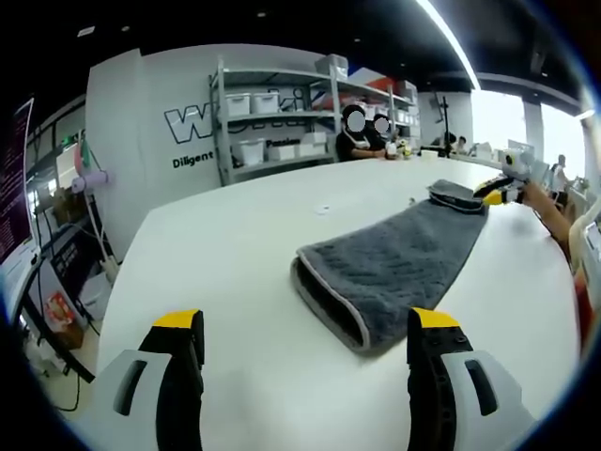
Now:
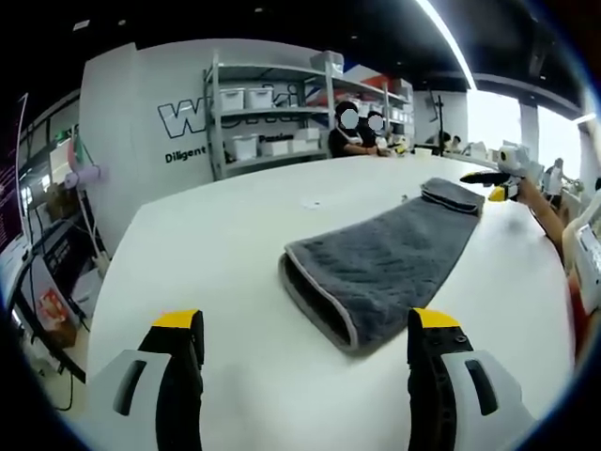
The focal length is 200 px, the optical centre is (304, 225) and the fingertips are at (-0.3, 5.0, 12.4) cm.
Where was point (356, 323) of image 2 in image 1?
[368, 324]
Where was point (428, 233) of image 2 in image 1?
[435, 235]
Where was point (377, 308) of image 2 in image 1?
[387, 310]
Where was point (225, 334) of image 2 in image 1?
[234, 338]
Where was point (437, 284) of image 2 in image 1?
[445, 285]
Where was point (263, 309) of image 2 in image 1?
[275, 312]
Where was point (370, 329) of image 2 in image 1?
[381, 330]
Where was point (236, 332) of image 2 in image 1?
[246, 335]
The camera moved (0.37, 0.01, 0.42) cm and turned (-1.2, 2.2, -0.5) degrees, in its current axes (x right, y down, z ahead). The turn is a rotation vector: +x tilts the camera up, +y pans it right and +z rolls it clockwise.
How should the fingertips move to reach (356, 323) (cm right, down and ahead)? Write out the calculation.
Same point in image 1: (368, 324)
Lens distortion: too large to triangulate
Depth ~ 13.8 cm
Right of the camera ~ 4.1 cm
Down from the camera ~ 7.6 cm
Offset = (right, down, depth) - fingertips = (4.1, 7.6, 13.8) - (-0.3, 5.0, 12.4) = (4.4, 2.6, 1.4) cm
Between the fingers? no
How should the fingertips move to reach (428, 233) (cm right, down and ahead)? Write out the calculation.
Same point in image 1: (435, 235)
Lens distortion: too large to triangulate
Depth ~ 28.0 cm
Right of the camera ~ 20.3 cm
Down from the camera ~ 1.3 cm
Offset = (right, down, depth) - fingertips = (20.3, 1.3, 28.0) - (-0.3, 5.0, 12.4) = (20.6, -3.7, 15.6) cm
Between the fingers? no
